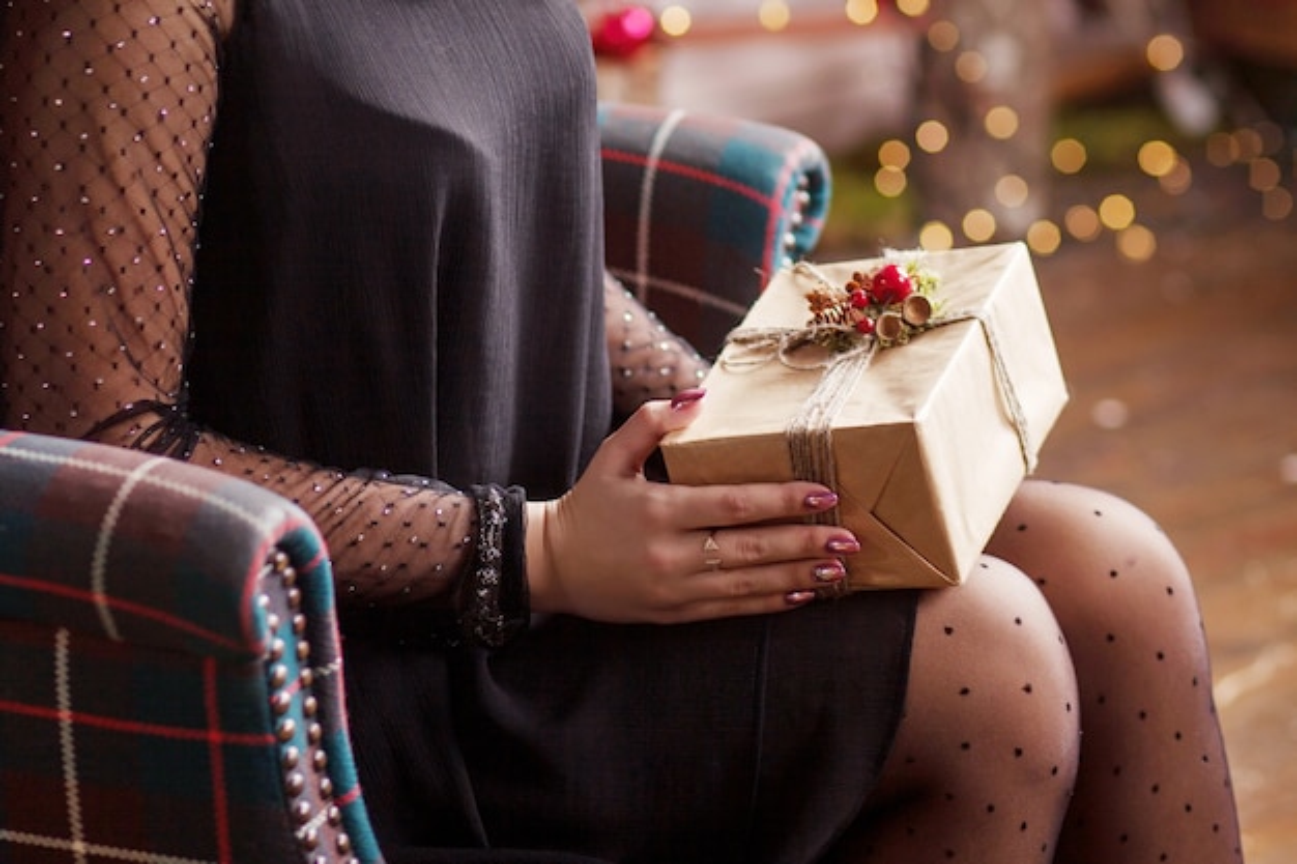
> Report the point-to-point distance between the gold gift box @ [896, 417] and the dried flower sprig @ [873, 307].
14 centimeters
> I need the actual distance from the point at [460, 690] to the point at [943, 523], not the on-screen one.
28 centimeters
> Depth estimate for the dried flower sprig @ [873, 307], please.
145 centimeters
> I want to know how far the gold gift box @ [896, 417] is from the camera.
132 centimeters
> Work out how far the point at [460, 690] is from the camera's viewpoint.
143 centimeters
> How far is the point at [943, 523] from where the picture was taken?
134 centimeters
